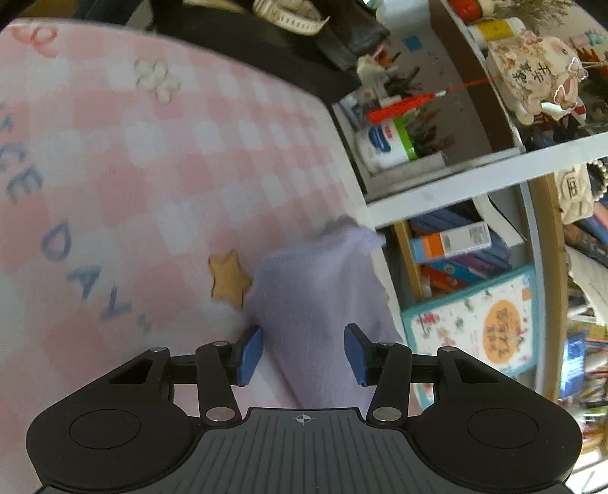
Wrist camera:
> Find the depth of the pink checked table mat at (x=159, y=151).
roughly 5.3 inches
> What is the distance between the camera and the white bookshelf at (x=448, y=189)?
roughly 15.3 inches
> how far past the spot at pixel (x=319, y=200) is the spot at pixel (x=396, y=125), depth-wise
roughly 5.9 inches
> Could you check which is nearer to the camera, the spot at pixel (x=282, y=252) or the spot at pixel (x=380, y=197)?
the spot at pixel (x=282, y=252)
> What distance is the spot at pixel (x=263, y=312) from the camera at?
roughly 6.6 inches
